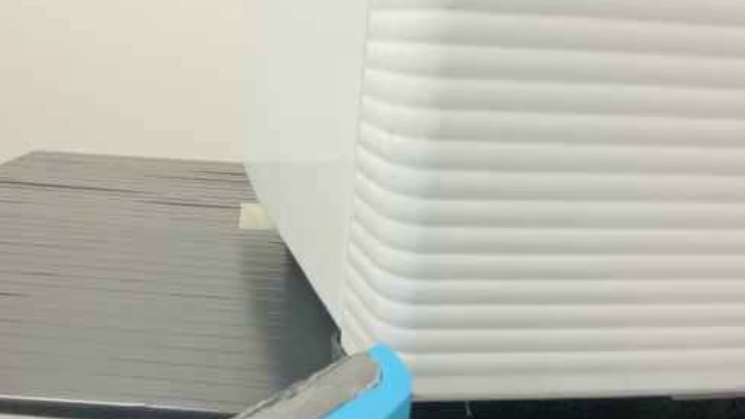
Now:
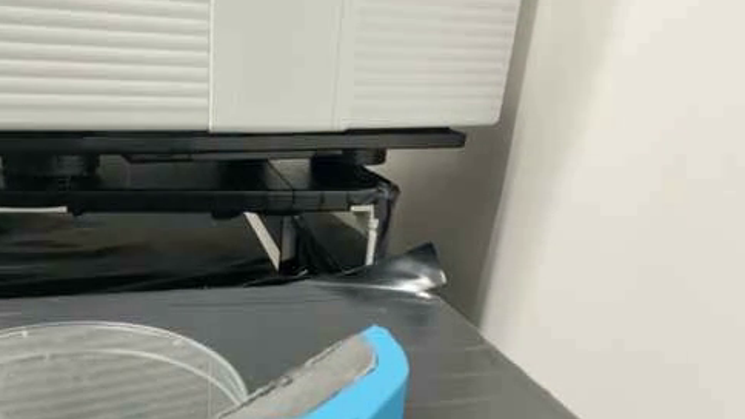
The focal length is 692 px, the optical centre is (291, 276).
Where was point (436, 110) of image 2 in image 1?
out of view
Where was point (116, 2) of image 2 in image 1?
[670, 217]
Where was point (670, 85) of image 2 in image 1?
out of view
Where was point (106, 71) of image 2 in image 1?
[630, 317]
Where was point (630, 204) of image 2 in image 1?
out of view
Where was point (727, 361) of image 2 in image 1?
out of view
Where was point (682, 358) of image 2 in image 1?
out of view
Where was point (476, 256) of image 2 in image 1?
out of view
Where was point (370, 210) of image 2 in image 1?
out of view
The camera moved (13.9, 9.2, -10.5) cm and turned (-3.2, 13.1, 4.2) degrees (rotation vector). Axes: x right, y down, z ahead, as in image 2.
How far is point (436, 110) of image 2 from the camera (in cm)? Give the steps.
Same point in image 1: out of view, so can't triangulate
Estimated depth ≈ 40.7 cm
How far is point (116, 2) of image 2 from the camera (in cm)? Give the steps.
Same point in image 1: (670, 217)
Lens distortion: small
Corrected for the turn = (670, 217) rotated by (3.2, -13.1, -4.2) degrees = (480, 165)
Shift in x = 480 − 116 = 364 px
Pixels from centre = 480 − 291 = 189 px
Depth = (focal length × move right − pixels from centre × move ahead) ÷ shift = (692 × 13.9 − 189 × (-10.5)) ÷ 364 = (9618.8 − (-1984.5)) ÷ 364 = 11603.3 ÷ 364 = 31.9 cm
